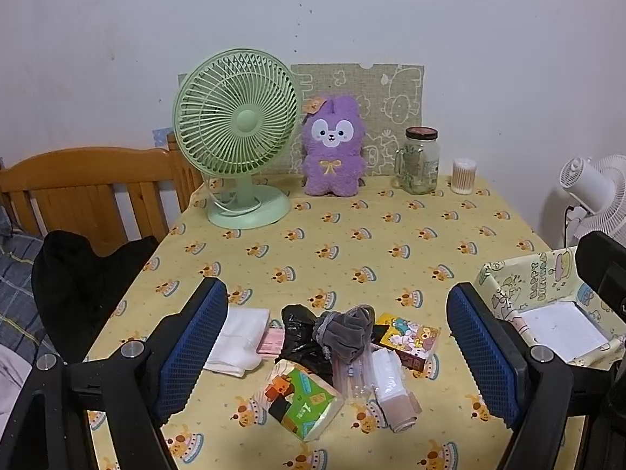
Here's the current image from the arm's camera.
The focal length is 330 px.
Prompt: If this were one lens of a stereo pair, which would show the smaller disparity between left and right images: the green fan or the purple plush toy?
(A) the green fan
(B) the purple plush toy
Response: B

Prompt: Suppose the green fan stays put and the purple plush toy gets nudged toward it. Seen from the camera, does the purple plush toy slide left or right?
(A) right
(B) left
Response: B

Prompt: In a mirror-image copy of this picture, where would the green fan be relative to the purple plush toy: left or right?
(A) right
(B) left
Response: A

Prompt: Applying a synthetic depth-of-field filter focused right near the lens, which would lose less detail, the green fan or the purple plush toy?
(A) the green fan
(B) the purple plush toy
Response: A

